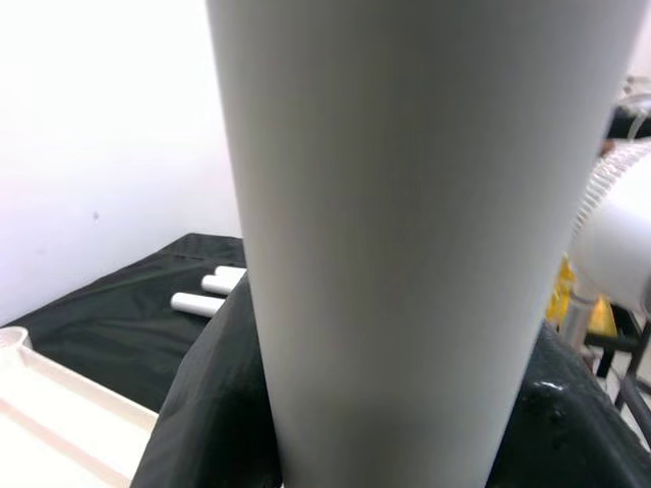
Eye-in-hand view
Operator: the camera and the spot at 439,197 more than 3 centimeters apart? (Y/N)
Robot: Y
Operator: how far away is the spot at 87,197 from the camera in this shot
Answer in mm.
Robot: 604 millimeters from the camera.
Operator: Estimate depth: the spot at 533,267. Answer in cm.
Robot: The camera is 5.2 centimeters from the spot at 533,267.
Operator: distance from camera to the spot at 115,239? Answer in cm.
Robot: 67.0 centimeters, roughly.
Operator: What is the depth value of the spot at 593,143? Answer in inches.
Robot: Looks like 1.8 inches.
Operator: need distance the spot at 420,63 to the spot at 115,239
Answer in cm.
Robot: I get 73.0 centimeters.
